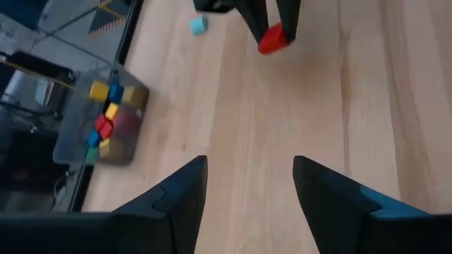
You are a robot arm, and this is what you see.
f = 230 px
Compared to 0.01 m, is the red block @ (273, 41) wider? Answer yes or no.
Yes
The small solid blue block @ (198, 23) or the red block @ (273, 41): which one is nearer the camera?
The red block
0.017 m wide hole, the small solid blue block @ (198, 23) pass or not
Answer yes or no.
No
